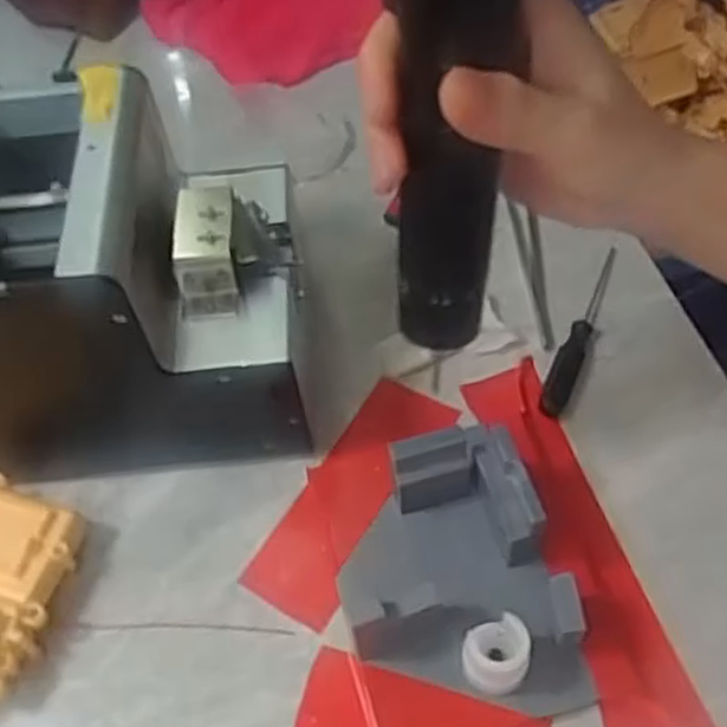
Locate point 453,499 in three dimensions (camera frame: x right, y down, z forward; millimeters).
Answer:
(42, 63, 408)

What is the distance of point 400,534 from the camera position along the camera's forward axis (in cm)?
39.8

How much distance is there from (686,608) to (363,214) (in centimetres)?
28.8

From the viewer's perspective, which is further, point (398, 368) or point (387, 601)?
point (398, 368)

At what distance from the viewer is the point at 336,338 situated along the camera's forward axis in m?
0.478

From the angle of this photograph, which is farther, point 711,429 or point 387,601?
point 711,429

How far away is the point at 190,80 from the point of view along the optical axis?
607 mm

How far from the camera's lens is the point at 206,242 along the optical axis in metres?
0.387

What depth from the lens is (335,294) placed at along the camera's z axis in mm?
499

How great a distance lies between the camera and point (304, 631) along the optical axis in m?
0.387

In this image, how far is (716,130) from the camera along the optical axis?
77.5cm

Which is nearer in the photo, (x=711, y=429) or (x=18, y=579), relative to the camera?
(x=18, y=579)

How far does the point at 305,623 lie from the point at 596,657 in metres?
0.126

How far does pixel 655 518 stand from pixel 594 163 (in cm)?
18.9

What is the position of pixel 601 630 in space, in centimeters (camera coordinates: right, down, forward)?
(10.0, 11.2, 36.5)

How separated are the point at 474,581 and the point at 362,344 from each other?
14.5 cm

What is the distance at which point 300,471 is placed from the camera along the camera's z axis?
0.433 m

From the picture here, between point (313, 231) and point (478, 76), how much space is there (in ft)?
0.907

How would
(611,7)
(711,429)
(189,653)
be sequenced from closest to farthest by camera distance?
(189,653)
(711,429)
(611,7)

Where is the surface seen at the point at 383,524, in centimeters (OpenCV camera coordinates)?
(0.9, 7.4, 40.4)

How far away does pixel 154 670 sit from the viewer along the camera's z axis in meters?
0.383

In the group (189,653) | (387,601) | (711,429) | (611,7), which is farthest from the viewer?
(611,7)

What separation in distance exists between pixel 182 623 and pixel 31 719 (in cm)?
7.3
